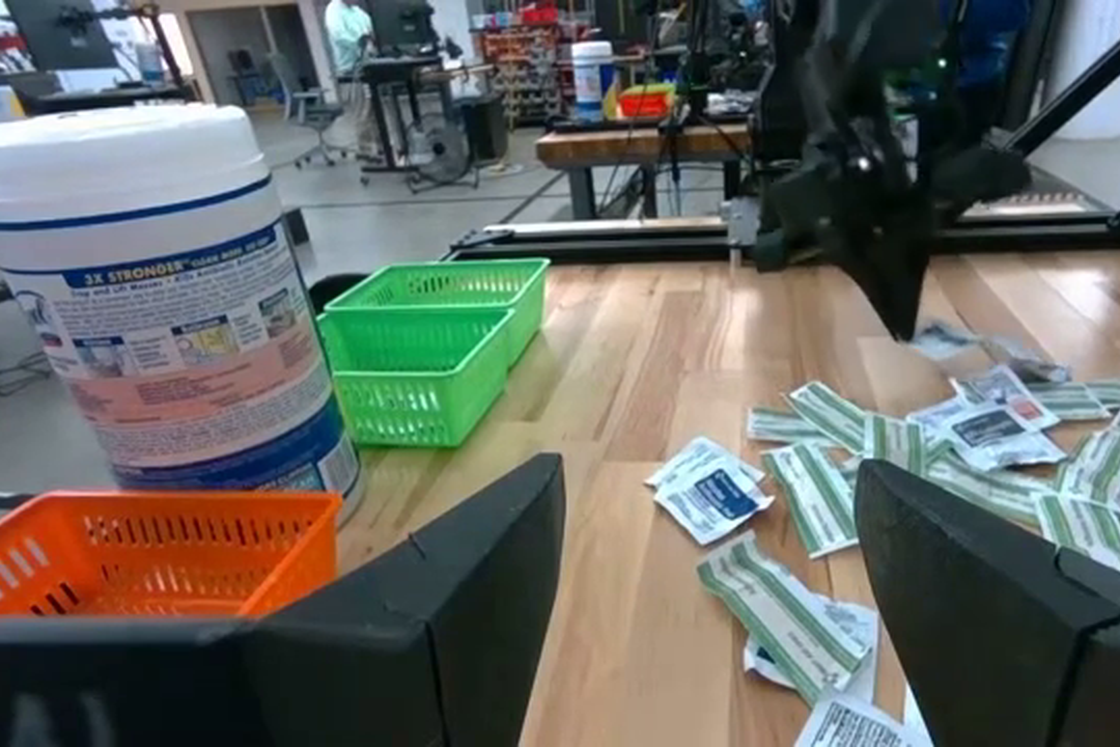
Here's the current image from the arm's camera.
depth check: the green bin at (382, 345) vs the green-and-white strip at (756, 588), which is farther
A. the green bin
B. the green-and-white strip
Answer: A
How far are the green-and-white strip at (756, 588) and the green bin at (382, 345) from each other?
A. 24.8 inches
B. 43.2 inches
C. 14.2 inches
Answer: C
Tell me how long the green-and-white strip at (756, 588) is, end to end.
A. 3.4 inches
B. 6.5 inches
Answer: A
